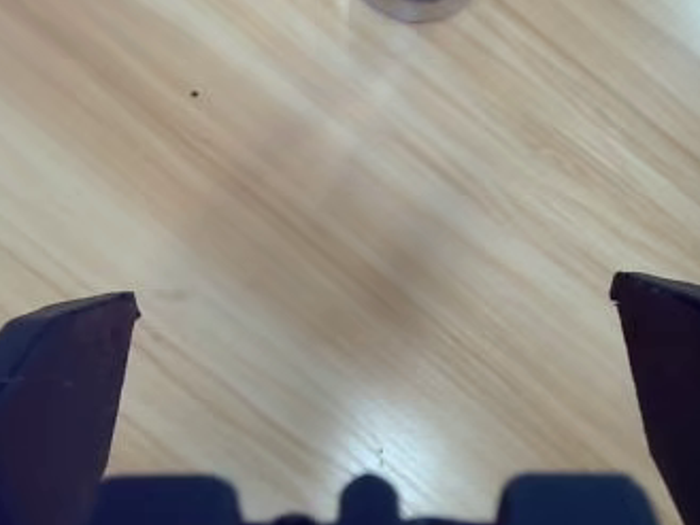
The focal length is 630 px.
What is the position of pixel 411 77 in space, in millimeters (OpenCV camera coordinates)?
(29, -86, 306)

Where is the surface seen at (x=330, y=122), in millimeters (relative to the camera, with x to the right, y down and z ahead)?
(-9, -64, 300)

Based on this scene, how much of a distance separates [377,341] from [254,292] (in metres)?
0.060

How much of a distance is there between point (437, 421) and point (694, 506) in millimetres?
195

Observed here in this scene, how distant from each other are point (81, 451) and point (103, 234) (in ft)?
0.676

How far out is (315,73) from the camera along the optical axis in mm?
303

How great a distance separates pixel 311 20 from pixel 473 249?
13.1 cm

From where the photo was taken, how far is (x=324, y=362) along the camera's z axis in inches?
11.11

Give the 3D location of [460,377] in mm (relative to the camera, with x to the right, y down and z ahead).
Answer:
(51, 53, 284)

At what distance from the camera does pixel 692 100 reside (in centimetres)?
31.2

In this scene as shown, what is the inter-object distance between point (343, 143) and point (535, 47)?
104mm

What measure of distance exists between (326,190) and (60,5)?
0.479 feet

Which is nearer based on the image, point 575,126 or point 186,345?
point 186,345

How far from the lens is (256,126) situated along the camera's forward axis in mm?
298

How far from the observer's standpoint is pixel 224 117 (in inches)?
11.72

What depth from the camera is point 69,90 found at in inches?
11.64

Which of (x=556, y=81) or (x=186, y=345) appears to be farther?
(x=556, y=81)

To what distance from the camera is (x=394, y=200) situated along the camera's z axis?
0.296 meters

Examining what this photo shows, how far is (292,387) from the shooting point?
0.280 meters

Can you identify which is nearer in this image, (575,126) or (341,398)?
(341,398)

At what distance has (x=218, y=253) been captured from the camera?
0.287 m
